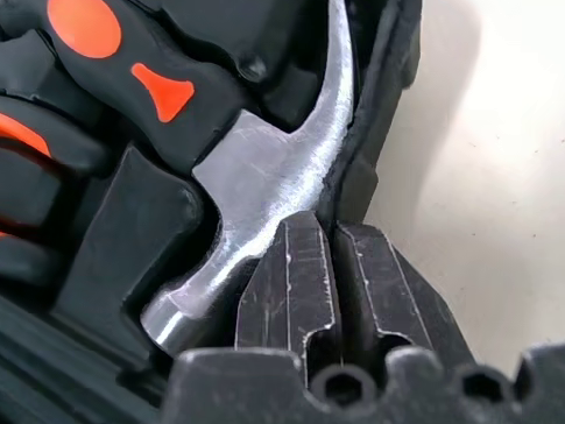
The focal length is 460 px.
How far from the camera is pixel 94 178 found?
13.9cm

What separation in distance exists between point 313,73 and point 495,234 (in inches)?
2.46

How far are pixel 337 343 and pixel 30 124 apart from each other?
121mm

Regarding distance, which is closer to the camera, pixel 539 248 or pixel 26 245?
pixel 539 248

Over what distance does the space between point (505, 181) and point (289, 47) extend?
0.065m

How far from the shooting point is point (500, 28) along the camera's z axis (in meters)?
0.126

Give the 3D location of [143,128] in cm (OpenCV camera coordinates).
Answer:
(-3.9, -2.3, 13.0)

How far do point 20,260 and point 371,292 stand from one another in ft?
0.347

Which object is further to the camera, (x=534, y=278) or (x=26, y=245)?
(x=26, y=245)

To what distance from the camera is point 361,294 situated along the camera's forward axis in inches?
2.75

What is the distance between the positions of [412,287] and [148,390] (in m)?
0.075

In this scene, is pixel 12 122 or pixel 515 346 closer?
pixel 515 346

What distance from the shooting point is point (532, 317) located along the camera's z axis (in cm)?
10.4

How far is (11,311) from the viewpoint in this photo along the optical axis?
0.410 ft

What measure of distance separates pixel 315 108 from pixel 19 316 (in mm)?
95

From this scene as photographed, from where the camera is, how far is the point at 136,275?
0.395ft

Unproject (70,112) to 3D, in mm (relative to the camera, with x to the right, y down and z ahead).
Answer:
(-66, -31, 145)

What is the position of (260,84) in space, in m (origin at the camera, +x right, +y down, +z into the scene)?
(-0.006, -0.035, 0.126)

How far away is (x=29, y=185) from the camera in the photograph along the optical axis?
0.141 metres

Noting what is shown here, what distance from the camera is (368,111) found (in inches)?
4.06

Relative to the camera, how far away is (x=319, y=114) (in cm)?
10.7
